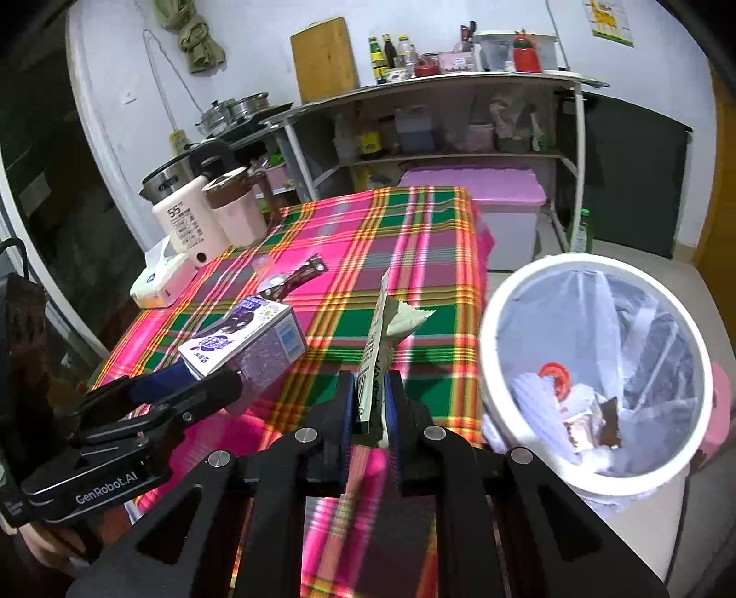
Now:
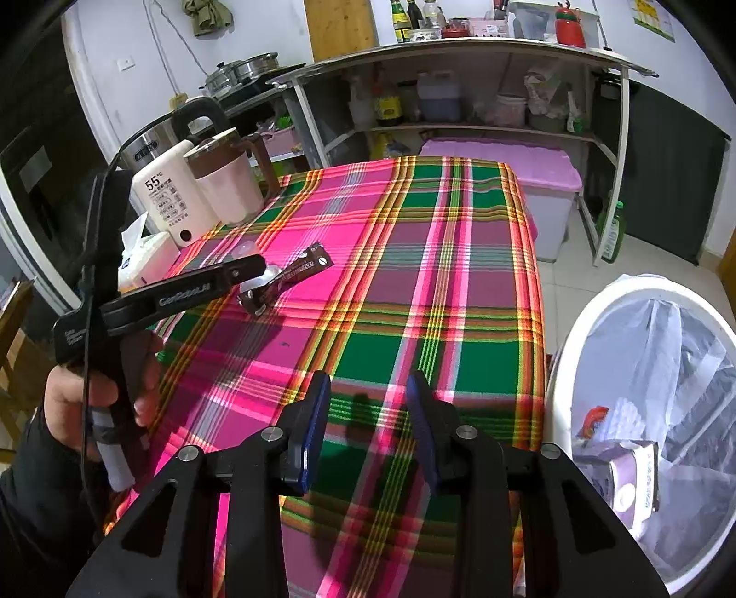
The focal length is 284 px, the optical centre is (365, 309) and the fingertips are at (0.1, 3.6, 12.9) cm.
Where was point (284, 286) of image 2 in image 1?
[292, 286]
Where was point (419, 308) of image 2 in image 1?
[389, 291]
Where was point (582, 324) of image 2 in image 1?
[504, 290]
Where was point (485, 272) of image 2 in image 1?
[436, 265]
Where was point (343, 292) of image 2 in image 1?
[336, 287]
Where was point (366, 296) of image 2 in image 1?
[353, 288]
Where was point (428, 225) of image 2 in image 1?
[397, 238]
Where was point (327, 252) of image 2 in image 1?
[323, 261]
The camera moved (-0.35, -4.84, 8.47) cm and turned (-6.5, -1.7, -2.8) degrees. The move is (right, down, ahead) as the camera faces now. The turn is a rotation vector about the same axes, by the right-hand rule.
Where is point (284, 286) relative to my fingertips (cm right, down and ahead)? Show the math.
Same point in image 1: (292, 286)
Lens distortion: small
Corrected for the turn = (292, 286) rotated by (6.5, 1.7, 2.8) degrees = (302, 250)
Disparity in y = 250 - 286 = -36 px
Pixels from centre = 250 - 309 = -59 px
Depth = (focal length * move down - pixels from centre * move ahead) / disparity = (284 * (-4.84) - (-59) * 8.47) / (-36) = (-1374.56 - (-499.73)) / (-36) = -874.83 / (-36) = 24.3 cm
Right of the camera ≈ -7.1 cm
Down from the camera ≈ -2.0 cm
Offset = (right, down, depth) - fingertips = (-7.1, -2.0, 24.3) - (0.1, 3.6, 12.9) = (-7.2, -5.6, 11.4) cm
Between the fingers? no
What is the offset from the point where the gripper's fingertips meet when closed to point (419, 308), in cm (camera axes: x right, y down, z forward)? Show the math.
Same point in image 1: (389, 291)
Lens distortion: small
Corrected for the turn = (389, 291) rotated by (6.5, 1.7, 2.8) degrees = (400, 260)
Disparity in y = 260 - 308 = -48 px
Pixels from centre = 260 - 309 = -49 px
Depth = (focal length * move down - pixels from centre * move ahead) / disparity = (284 * (-4.84) - (-49) * 8.47) / (-48) = (-1374.56 - (-415.03)) / (-48) = -959.53 / (-48) = 20.0 cm
Right of the camera = (x - centre x) * depth / focal length = (419 - 365) * 20.0 / 284 = 3.8 cm
Down from the camera = (y - centre y) * depth / focal length = (308 - 309) * 20.0 / 284 = -0.1 cm
Offset = (right, down, depth) - fingertips = (3.8, -0.1, 20.0) - (0.1, 3.6, 12.9) = (3.7, -3.7, 7.1) cm
Between the fingers? no
